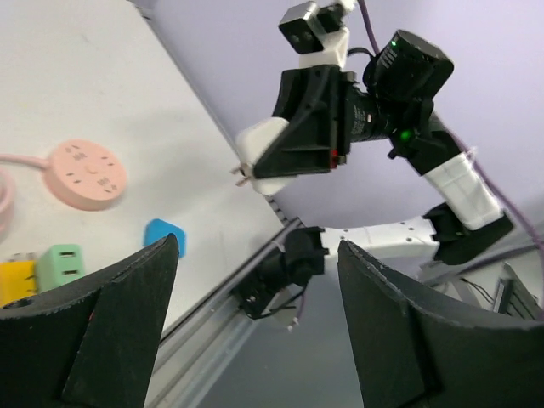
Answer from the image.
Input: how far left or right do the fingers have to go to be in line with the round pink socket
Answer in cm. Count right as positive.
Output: -24.9
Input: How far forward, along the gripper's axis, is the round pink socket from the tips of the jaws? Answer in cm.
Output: 23.0
